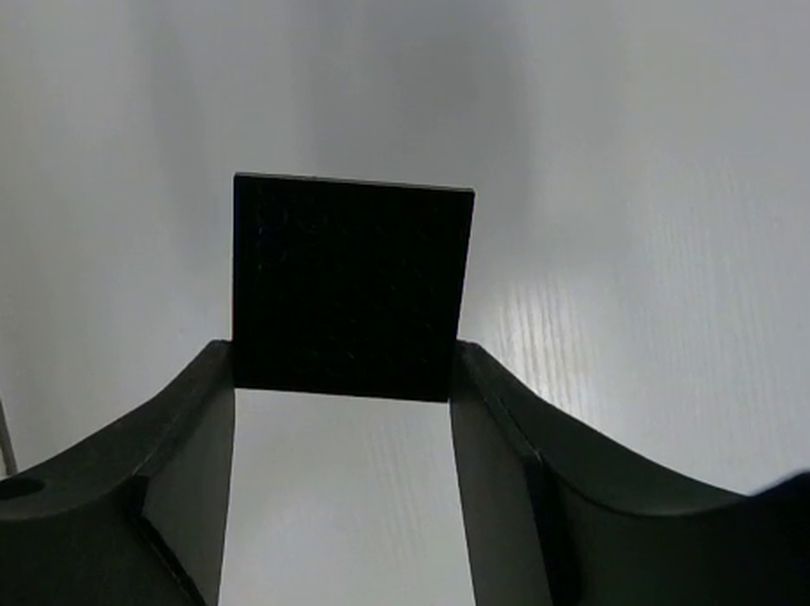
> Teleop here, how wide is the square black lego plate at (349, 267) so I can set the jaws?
0.048m or so.
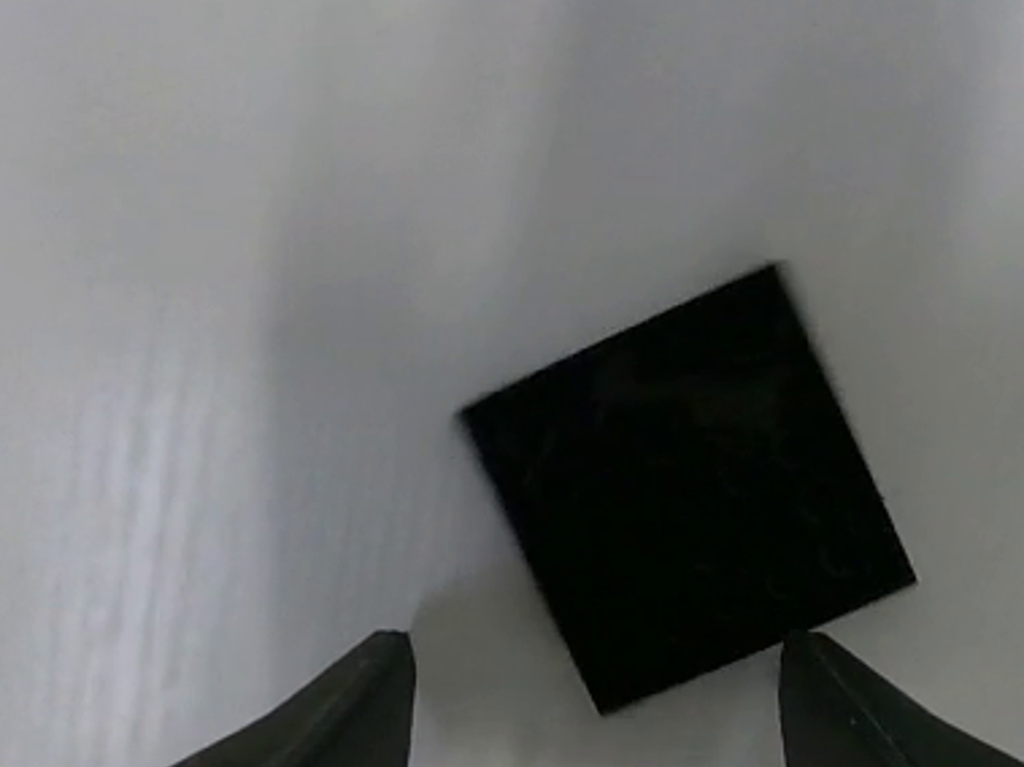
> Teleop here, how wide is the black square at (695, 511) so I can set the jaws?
0.047m or so.
